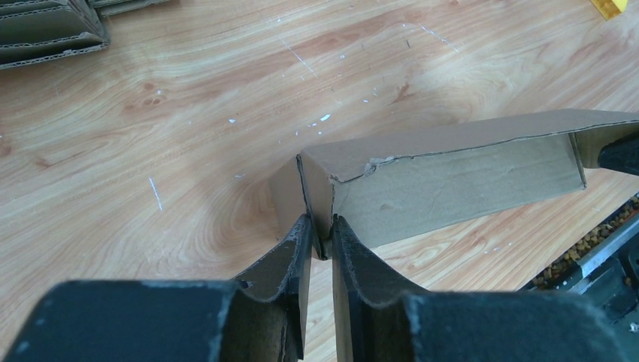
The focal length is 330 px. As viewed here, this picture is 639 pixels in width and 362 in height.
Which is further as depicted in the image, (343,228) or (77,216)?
(77,216)

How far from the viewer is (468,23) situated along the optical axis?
1.004ft

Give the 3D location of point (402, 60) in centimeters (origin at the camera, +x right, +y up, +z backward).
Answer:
(6.6, 10.6, -28.0)

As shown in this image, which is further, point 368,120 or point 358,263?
point 368,120

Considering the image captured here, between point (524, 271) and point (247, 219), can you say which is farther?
point (524, 271)

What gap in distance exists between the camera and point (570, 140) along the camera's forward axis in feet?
0.642

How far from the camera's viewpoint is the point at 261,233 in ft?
0.756

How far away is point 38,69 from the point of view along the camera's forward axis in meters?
0.201

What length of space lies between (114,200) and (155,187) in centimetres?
2.5

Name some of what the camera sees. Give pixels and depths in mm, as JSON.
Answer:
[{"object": "paper box", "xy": [452, 177], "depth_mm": 176}]

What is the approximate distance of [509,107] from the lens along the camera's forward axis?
30.9cm

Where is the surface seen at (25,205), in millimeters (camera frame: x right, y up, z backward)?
(-179, -13, -192)

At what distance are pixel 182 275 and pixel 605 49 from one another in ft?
1.578

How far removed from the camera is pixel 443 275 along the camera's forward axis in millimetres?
269

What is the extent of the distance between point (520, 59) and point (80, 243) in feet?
1.310

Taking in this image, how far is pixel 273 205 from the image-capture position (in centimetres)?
23.5

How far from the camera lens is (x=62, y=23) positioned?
157 millimetres

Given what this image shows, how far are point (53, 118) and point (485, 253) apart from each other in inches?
13.26
